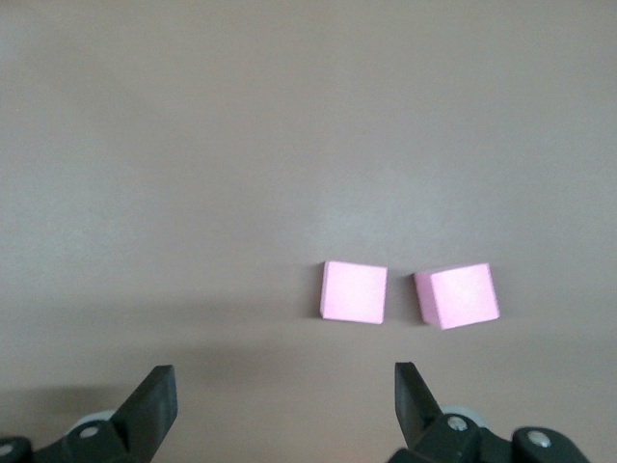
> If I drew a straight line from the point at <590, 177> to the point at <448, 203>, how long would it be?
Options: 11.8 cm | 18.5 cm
18.5 cm
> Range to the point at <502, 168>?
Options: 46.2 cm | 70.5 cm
46.2 cm
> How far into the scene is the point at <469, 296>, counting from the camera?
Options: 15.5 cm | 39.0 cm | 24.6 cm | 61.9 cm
39.0 cm
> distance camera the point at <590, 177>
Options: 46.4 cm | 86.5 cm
46.4 cm
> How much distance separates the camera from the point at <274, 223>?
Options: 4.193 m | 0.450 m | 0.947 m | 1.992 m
0.450 m
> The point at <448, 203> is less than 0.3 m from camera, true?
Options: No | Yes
No
